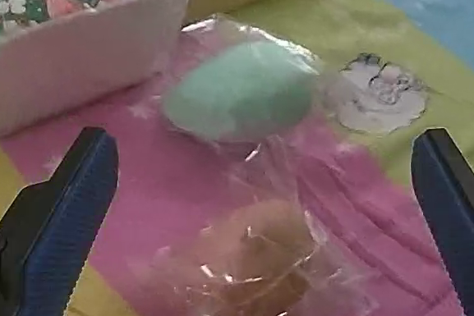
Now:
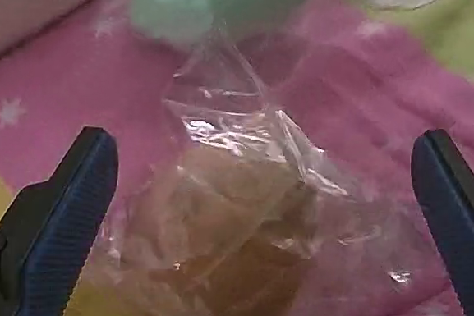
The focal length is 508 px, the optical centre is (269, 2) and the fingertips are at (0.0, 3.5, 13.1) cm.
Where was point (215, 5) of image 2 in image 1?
[237, 115]
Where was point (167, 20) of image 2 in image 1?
[196, 119]
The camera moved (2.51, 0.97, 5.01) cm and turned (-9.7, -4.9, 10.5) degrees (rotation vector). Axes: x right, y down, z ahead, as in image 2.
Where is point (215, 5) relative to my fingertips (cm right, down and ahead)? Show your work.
Same point in image 1: (237, 115)
Lens distortion: small
With the camera's turn undone = (237, 115) rotated by (9.7, 4.9, -10.5) degrees = (293, 27)
Shift in x = 293 − 215 = 78 px
Pixels from centre = 293 − 269 = 24 px
Depth = (focal length × move right − pixels from centre × move ahead) ÷ shift = (508 × 2.51 − 24 × 5.01) ÷ 78 = (1275.08 − 120.24) ÷ 78 = 1154.84 ÷ 78 = 14.8 cm
Right of the camera = (x − centre x) × depth ÷ focal length = (215 − 269) × 14.8 ÷ 508 = -1.6 cm
Down from the camera = (y − centre y) × depth ÷ focal length = (5 − 2) × 14.8 ÷ 508 = 0.1 cm
From the fingertips = (right, down, depth) − fingertips = (-1.6, 0.1, 14.8) − (0.0, 3.5, 13.1) = (-1.6, -3.4, 1.7) cm
Would closing now pinch that exact spot? no
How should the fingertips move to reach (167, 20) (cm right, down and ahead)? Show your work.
Same point in image 1: (196, 119)
Lens distortion: small
With the camera's turn undone = (196, 119) rotated by (9.7, 4.9, -10.5) degrees = (255, 38)
Shift in x = 255 − 167 = 88 px
Pixels from centre = 255 − 269 = -14 px
Depth = (focal length × move right − pixels from centre × move ahead) ÷ shift = (508 × 2.51 − (-14) × 5.01) ÷ 88 = (1275.08 − (-70.14)) ÷ 88 = 1345.22 ÷ 88 = 15.3 cm
Right of the camera = (x − centre x) × depth ÷ focal length = (167 − 269) × 15.3 ÷ 508 = -3.1 cm
Down from the camera = (y − centre y) × depth ÷ focal length = (20 − 2) × 15.3 ÷ 508 = 0.5 cm
From the fingertips = (right, down, depth) − fingertips = (-3.1, 0.5, 15.3) − (0.0, 3.5, 13.1) = (-3.1, -3.0, 2.2) cm
Would closing now pinch that exact spot? no
